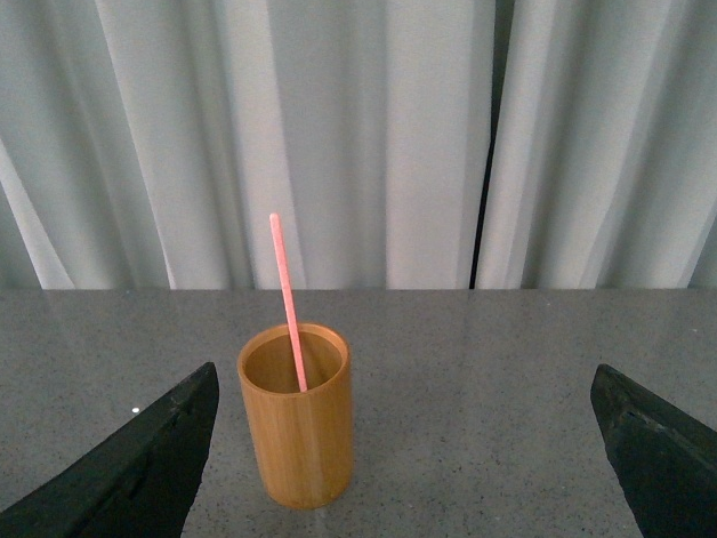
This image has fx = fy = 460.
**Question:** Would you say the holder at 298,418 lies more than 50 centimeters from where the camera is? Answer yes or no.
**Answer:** no

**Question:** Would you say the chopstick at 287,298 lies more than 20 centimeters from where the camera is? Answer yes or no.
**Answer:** yes

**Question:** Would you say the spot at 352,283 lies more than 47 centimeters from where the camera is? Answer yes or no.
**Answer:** yes

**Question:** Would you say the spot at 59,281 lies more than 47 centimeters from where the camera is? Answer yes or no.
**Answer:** yes

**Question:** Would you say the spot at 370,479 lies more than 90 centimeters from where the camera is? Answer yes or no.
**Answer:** no

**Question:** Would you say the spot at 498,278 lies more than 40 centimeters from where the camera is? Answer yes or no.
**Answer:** yes

